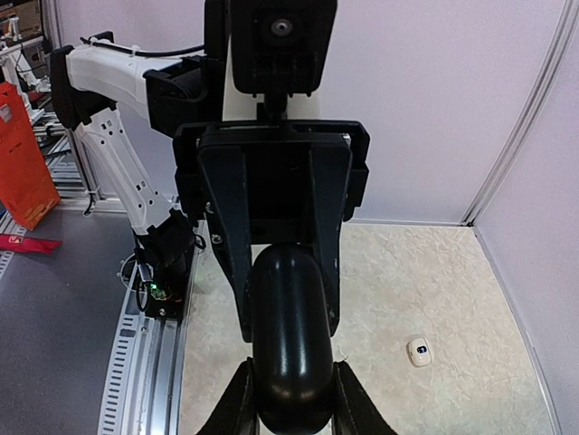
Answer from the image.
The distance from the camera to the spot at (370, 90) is twenty-one inches.
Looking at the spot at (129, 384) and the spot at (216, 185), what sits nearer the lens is the spot at (216, 185).
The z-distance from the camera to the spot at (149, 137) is twenty-three inches.
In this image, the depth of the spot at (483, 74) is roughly twenty inches.
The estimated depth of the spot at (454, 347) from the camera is twenty inches.
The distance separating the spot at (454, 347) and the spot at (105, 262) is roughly twenty-eight inches.
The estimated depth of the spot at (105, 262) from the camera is twenty-two inches.
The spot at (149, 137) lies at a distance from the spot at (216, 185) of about twenty-two inches.
